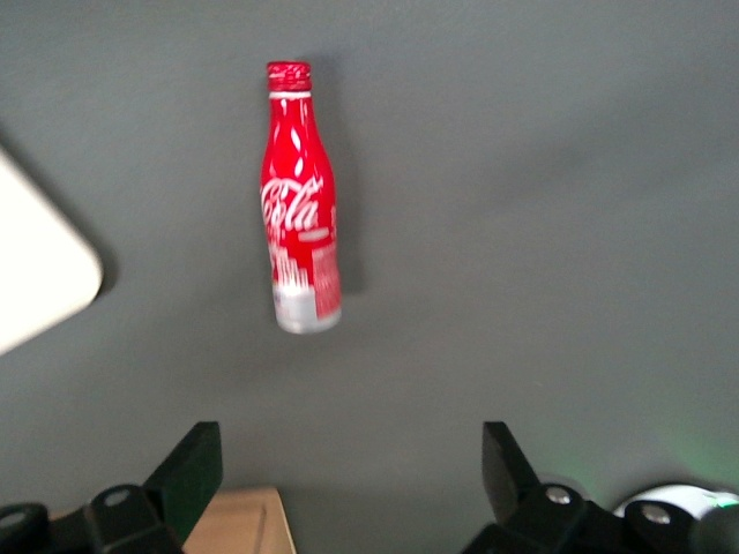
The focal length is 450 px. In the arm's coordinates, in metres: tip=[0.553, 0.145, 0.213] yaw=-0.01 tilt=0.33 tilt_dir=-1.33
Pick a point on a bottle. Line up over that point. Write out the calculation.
Bottle: pixel (300, 208)
Spot straight below the gripper: (338, 241)
Offset right in the picture ≈ -0.023 m
Offset up in the picture ≈ 0.032 m
Picture right, in the arm's axes = (cos(yaw), sin(yaw)) = (cos(-0.01), sin(-0.01)) = (1.000, -0.010)
Picture up, in the arm's axes = (-sin(yaw), cos(yaw)) = (0.010, 1.000)
Move = offset right × picture right + offset up × picture up = -0.023 × (1.000, -0.010) + 0.032 × (0.010, 1.000) = (-0.023, 0.032) m
New position = tip + move = (0.553, 0.145) + (-0.023, 0.032) = (0.530, 0.177) m
Distance to move = √((-0.023)² + 0.032²) = 0.039 m
Lined up before moving (within 0.02 m)? 0.039 ≥ 0.02, so no
